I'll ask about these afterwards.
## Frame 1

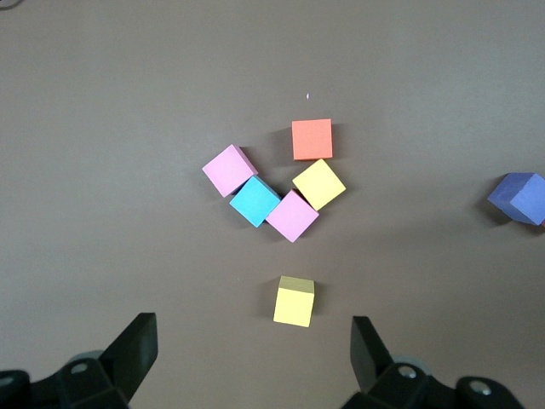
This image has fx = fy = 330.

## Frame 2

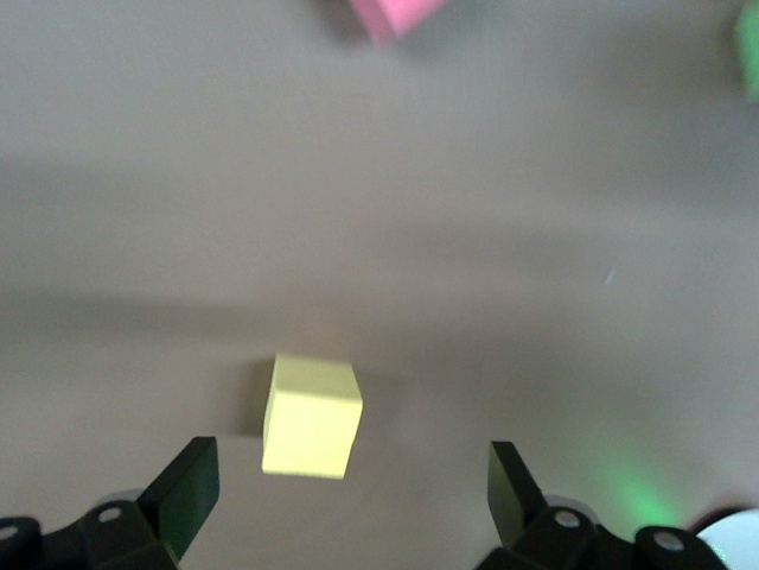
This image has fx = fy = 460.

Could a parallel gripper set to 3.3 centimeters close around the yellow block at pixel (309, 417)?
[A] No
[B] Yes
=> A
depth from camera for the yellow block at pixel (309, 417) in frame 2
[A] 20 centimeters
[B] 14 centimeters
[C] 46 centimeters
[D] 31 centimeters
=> D
